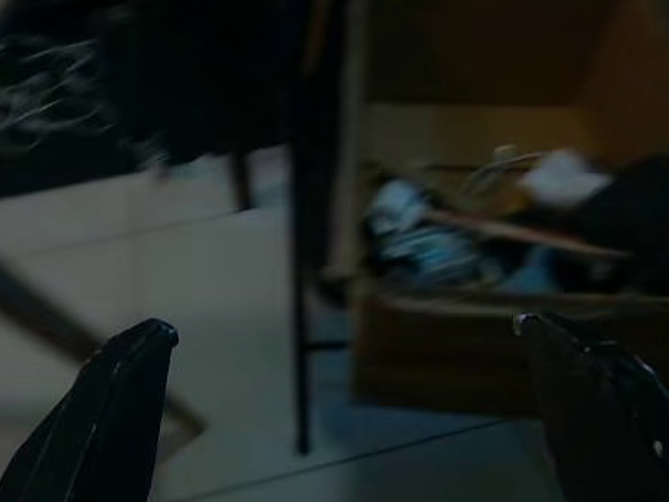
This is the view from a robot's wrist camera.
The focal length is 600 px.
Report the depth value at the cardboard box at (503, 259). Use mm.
585

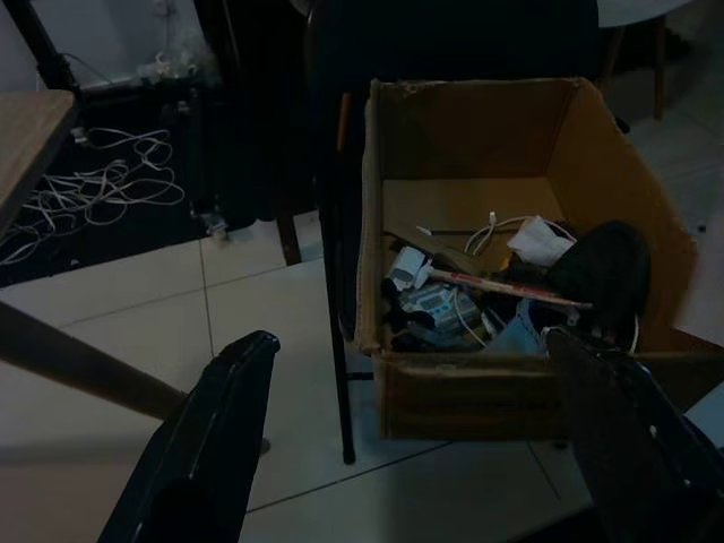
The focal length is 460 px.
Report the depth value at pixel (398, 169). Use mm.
751

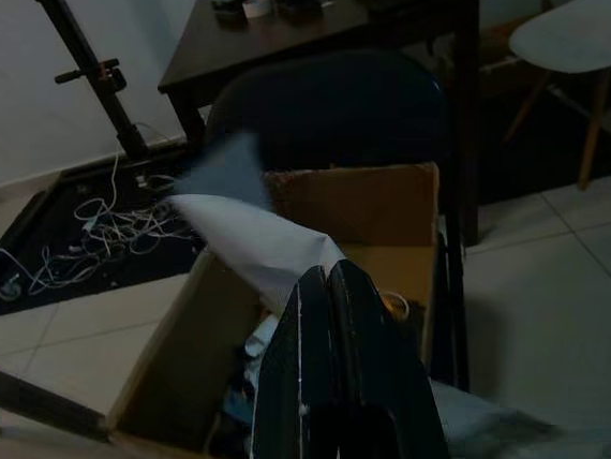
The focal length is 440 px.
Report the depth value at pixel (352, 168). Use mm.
656

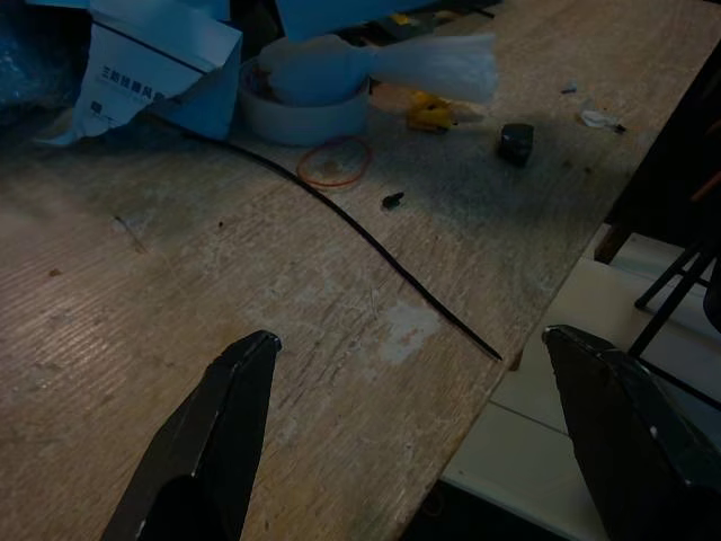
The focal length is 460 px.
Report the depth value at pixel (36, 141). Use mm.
246

